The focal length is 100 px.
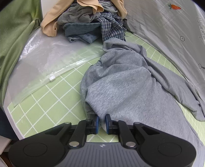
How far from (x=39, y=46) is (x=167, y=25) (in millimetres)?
616

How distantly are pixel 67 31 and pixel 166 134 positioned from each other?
0.39 m

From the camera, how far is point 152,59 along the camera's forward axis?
0.39 m

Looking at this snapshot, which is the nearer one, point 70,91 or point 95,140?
point 95,140

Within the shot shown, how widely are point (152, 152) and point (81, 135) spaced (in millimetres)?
54

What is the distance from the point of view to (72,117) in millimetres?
202

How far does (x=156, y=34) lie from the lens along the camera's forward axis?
41.4 cm

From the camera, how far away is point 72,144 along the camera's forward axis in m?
0.06

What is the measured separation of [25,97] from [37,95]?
4.1 centimetres

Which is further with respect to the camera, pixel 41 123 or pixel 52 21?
pixel 52 21

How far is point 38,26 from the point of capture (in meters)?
0.30

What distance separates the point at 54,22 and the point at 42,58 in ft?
0.67

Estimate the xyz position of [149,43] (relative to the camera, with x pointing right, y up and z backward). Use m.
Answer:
(0.279, 0.290, -0.460)

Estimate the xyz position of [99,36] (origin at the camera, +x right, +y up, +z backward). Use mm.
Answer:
(-10, 245, -369)

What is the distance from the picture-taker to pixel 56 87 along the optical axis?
0.739ft

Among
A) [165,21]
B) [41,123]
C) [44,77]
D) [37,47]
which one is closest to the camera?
[41,123]

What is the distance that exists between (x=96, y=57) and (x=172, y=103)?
0.31 meters

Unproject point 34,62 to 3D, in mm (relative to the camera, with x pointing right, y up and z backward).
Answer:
(-218, 94, -240)

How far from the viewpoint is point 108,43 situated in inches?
10.42

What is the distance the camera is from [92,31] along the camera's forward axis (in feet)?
1.04

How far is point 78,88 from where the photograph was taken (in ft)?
0.78

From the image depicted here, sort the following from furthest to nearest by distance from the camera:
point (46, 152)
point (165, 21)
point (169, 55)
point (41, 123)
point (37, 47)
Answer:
point (169, 55), point (165, 21), point (37, 47), point (41, 123), point (46, 152)

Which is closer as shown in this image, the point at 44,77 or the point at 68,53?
the point at 44,77
